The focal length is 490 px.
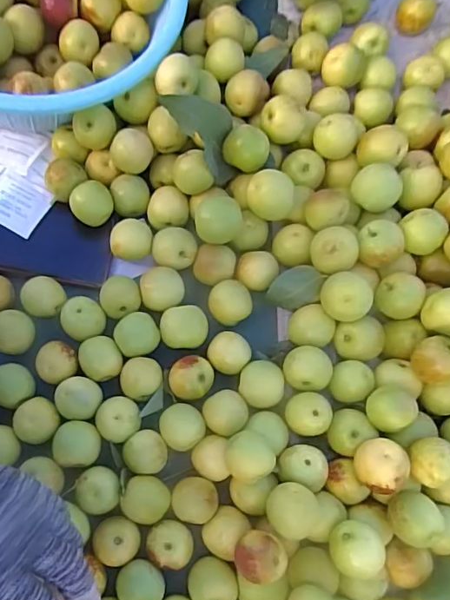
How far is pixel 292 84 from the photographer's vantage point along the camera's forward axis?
476mm

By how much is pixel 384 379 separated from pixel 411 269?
9.4cm

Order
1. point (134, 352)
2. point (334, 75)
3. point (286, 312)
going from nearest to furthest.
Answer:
point (134, 352) → point (286, 312) → point (334, 75)

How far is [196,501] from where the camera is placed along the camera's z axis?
1.144 ft

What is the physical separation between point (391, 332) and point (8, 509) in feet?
1.042

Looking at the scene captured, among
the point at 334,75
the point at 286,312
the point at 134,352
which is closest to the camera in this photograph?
the point at 134,352

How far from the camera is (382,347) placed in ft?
1.345

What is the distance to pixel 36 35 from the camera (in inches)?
17.23

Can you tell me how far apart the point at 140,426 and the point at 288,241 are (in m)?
0.195

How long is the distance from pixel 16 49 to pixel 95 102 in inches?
4.59

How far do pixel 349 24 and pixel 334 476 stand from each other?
0.439 metres

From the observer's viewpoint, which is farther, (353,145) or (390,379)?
(353,145)

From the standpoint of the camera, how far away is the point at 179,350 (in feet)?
1.316

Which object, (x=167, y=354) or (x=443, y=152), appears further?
(x=443, y=152)

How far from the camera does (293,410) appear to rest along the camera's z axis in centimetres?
38.4

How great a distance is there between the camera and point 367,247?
0.410 meters

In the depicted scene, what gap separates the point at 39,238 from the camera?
0.420 m

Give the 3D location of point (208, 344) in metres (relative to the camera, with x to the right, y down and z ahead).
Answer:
(-0.015, 0.038, 0.398)

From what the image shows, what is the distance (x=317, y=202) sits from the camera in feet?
1.371

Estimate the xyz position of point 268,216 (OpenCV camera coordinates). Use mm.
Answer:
(33, -67, 427)

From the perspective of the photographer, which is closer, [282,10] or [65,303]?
[65,303]

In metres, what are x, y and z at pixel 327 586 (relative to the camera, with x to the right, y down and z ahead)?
(0.069, 0.197, 0.331)

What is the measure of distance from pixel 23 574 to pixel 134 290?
22.7cm
